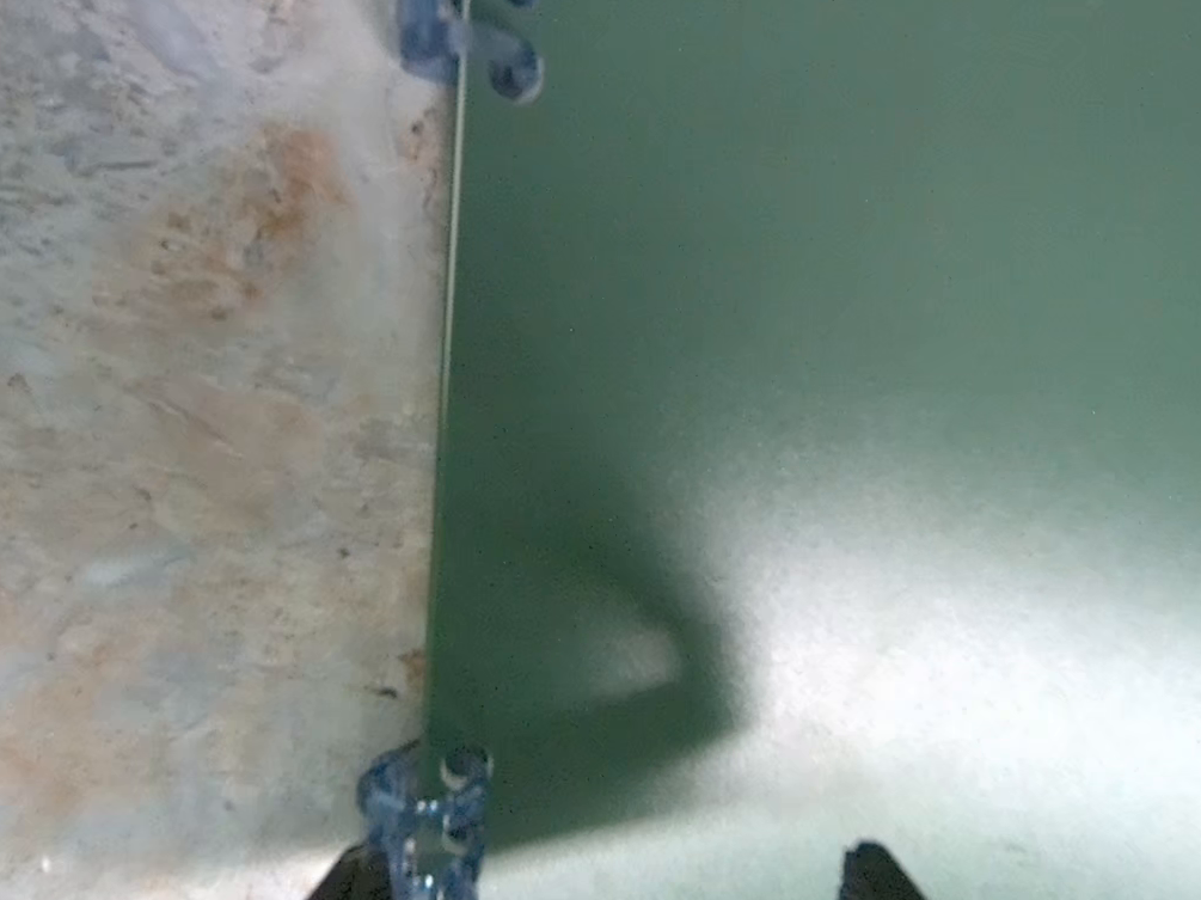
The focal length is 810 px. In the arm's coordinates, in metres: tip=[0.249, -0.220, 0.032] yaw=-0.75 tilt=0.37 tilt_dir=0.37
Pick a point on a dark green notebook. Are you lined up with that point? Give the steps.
Dark green notebook: pixel (1109, 396)
Going straight down, the gripper lands at: (586, 764)
Offset right in the picture ≈ 0.070 m
Offset up in the picture ≈ 0.051 m
Picture right, in the arm's axes = (cos(yaw), sin(yaw)) = (cos(-0.75), sin(-0.75)) = (0.732, -0.682)
Picture up, in the arm's axes = (-sin(yaw), cos(yaw)) = (0.682, 0.732)
Move = offset right * picture right + offset up * picture up = 0.070 * (0.732, -0.682) + 0.051 * (0.682, 0.732) = (0.086, -0.010) m
Goal = tip + move = (0.249, -0.220) + (0.086, -0.010) = (0.335, -0.230) m
Distance to move = sqrt(0.086^2 + (-0.010)^2) = 0.087 m
Lined up (within 0.02 m)? 0.087 >= 0.02, so no
